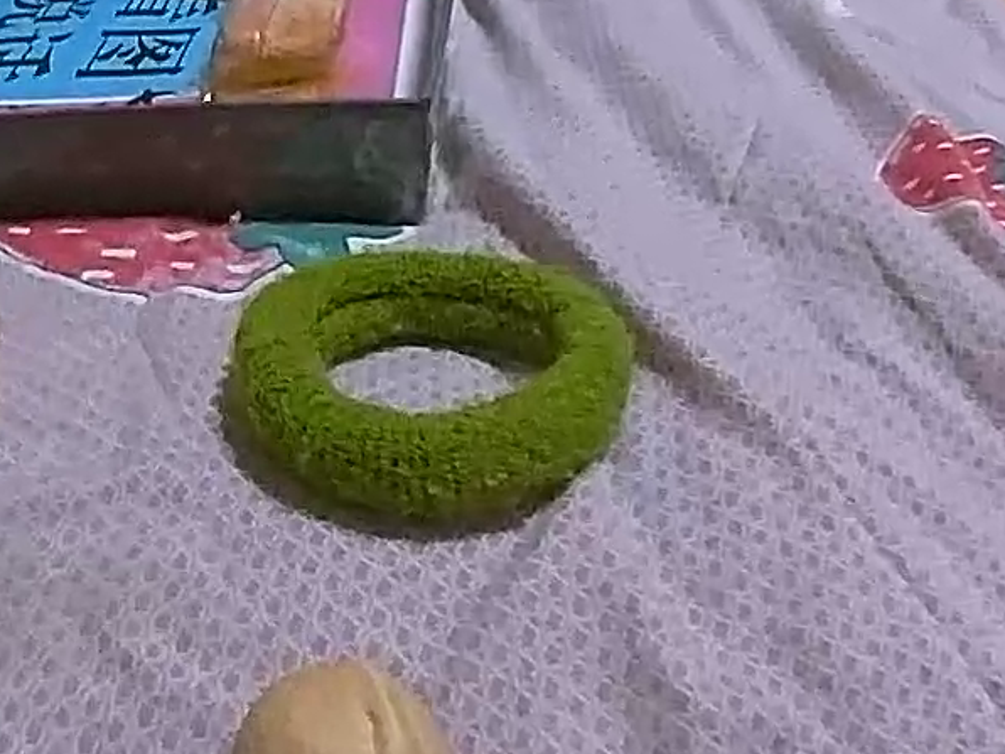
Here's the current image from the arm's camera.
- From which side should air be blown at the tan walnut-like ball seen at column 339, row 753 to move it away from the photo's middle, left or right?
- Right.
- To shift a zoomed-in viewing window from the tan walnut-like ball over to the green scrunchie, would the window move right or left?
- Right.
